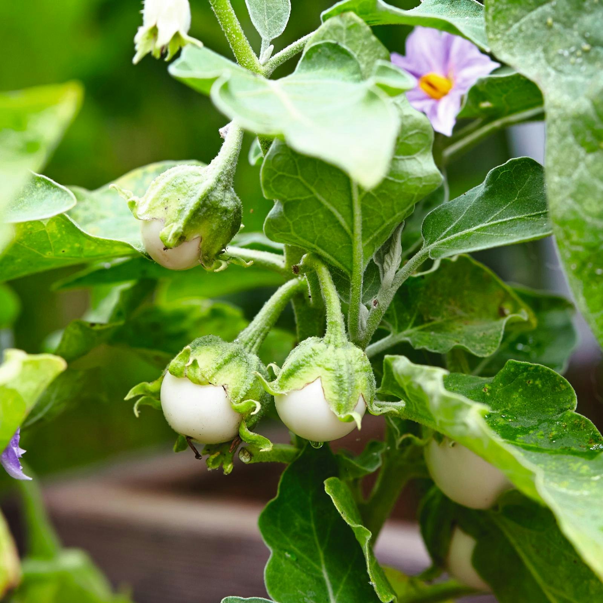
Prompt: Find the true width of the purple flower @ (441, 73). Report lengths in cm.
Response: 5.0 cm wide.

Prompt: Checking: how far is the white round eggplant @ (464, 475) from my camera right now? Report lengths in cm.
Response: It's 40.5 cm away.

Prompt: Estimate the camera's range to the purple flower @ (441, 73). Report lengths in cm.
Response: Depth: 48.5 cm.

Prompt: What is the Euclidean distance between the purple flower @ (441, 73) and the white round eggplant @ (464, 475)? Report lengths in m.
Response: My estimate is 0.196 m.

